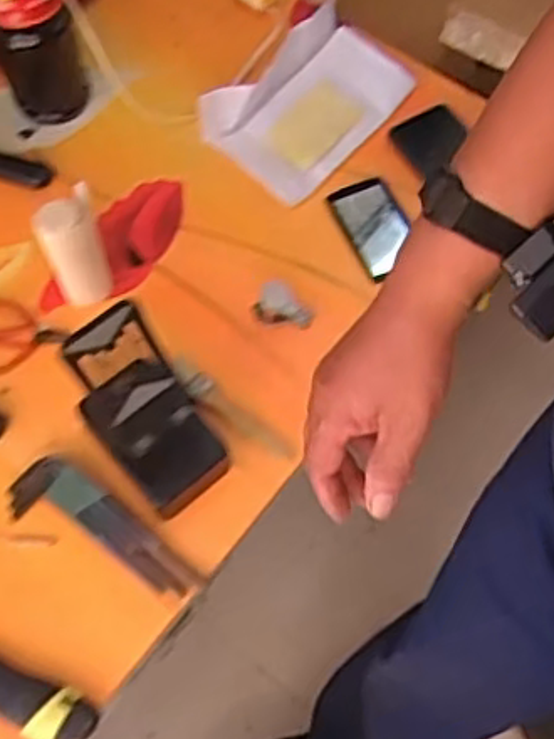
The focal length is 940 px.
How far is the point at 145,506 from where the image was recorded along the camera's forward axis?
2.579ft

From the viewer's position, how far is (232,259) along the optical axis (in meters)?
0.89

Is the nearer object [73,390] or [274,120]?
[73,390]

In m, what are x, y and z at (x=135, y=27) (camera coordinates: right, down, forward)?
(-0.150, -0.361, 0.974)

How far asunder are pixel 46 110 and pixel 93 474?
393 mm

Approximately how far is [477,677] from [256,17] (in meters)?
0.69

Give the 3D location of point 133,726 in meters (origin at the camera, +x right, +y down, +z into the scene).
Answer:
(-0.170, 0.424, 1.183)

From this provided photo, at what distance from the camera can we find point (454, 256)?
488mm

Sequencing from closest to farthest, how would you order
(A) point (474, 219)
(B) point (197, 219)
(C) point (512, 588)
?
(A) point (474, 219) → (C) point (512, 588) → (B) point (197, 219)

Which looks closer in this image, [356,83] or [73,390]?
[73,390]

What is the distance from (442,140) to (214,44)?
0.880ft

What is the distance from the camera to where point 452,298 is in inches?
19.57

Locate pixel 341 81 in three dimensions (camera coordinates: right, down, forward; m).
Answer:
(0.066, -0.292, 0.932)

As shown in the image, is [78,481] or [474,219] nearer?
[474,219]

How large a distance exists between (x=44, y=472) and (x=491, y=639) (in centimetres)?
37.9

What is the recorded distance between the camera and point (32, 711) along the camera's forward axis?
2.348 ft

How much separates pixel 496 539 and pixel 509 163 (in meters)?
0.34

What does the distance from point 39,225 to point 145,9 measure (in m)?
0.35

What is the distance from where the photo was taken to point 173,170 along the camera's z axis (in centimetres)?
92.4

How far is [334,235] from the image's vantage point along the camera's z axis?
893 mm

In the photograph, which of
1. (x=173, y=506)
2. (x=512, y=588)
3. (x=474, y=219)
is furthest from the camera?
(x=173, y=506)

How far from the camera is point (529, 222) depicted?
1.584 feet

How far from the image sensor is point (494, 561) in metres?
0.72
